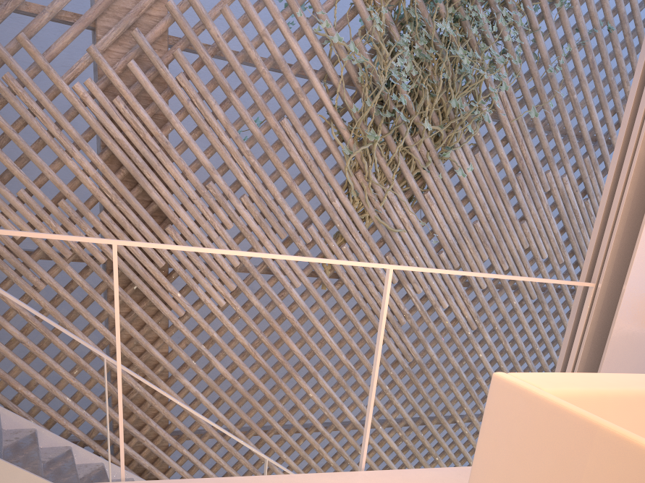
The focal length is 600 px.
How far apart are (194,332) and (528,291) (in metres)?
1.87

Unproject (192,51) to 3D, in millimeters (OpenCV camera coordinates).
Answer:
(-490, -666, 2713)

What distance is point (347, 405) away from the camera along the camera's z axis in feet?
14.9

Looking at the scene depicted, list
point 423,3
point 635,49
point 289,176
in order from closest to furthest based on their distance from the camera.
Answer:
point 289,176 < point 423,3 < point 635,49

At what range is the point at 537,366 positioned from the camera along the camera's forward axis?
509cm

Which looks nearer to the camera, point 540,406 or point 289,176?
point 540,406

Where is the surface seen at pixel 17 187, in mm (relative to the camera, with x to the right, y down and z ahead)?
(-1725, -269, 3772)

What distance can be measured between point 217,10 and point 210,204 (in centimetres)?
65

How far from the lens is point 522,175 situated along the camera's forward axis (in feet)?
10.8

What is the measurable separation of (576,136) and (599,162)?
19 centimetres

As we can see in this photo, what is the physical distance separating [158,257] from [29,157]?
1.74ft

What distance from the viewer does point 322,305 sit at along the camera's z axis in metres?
2.88

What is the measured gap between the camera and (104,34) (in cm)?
253

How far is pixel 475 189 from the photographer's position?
3.18 meters

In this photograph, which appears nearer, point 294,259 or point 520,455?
point 520,455

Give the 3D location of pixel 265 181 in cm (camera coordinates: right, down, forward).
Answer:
(-23, -22, 272)

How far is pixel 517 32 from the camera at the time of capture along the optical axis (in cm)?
319

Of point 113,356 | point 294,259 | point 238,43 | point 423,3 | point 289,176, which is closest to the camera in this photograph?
point 294,259

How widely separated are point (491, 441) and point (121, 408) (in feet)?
2.43

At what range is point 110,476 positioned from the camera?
1929mm

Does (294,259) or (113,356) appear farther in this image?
(113,356)

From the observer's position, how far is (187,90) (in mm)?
2572

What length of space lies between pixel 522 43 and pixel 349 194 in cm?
100
